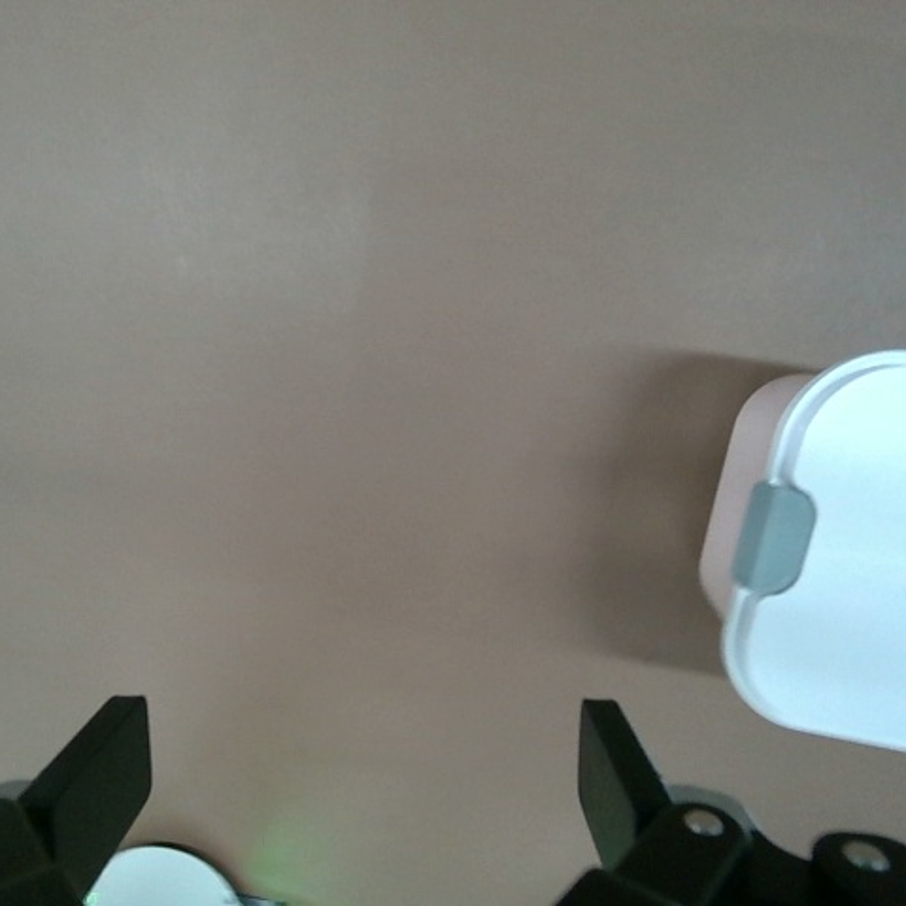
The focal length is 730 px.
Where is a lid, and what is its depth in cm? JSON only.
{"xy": [867, 621], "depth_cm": 43.6}
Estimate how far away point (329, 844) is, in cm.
65.8
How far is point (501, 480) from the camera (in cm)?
58.6
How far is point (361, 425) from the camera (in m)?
0.584
